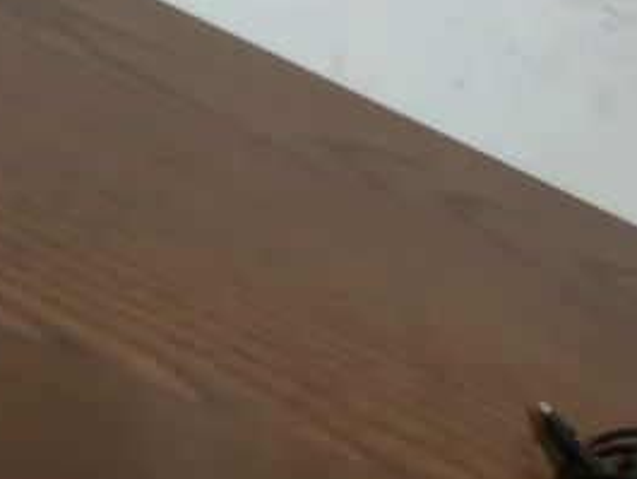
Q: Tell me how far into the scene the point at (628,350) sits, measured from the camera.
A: 0.450 m or so.
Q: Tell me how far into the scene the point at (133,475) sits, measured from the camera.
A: 0.280 m or so.
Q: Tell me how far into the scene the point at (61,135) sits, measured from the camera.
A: 0.424 m or so.
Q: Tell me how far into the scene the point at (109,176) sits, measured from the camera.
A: 0.410 m or so.
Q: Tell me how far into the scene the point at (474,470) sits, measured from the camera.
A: 0.332 m or so.
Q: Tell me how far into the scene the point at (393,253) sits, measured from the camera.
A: 0.443 m or so.
